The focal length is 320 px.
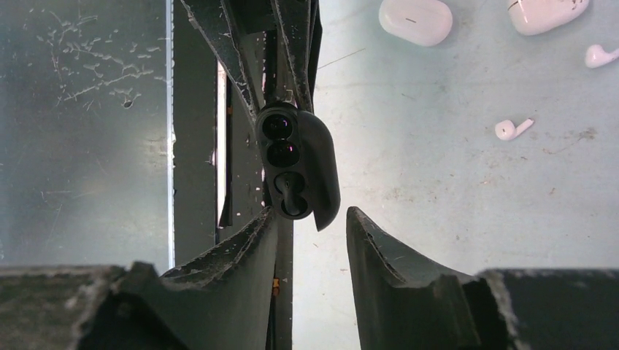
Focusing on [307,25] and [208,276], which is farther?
[307,25]

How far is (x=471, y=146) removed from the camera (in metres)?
0.294

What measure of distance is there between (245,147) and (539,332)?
1.118 ft

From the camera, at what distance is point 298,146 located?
0.154 m

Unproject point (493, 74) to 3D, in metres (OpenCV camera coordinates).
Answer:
(0.165, -0.093, 0.285)

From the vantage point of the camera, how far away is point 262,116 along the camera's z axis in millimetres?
156

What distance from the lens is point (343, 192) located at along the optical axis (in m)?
0.329

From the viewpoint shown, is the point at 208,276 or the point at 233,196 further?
the point at 233,196

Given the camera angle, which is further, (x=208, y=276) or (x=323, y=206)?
(x=323, y=206)

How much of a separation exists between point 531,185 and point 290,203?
9.50 inches

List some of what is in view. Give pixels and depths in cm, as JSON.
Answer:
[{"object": "pale bench", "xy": [438, 219], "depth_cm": 30.5}, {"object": "tiny white stemmed plastic earbud", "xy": [512, 129], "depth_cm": 27.3}, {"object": "small black earbud", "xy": [292, 195], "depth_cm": 16.1}, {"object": "pale desk", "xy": [438, 183], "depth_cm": 30.3}, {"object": "black oval plastic charging case", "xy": [295, 164], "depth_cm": 15.6}]

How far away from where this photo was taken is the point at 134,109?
1.282 feet

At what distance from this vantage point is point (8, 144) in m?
0.458

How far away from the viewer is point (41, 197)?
0.445 m

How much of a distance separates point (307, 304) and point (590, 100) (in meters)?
0.330

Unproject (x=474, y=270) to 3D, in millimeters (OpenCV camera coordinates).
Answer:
(155, 91, 298)

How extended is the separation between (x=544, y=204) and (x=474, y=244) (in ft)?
0.230

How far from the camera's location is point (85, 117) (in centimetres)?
41.4
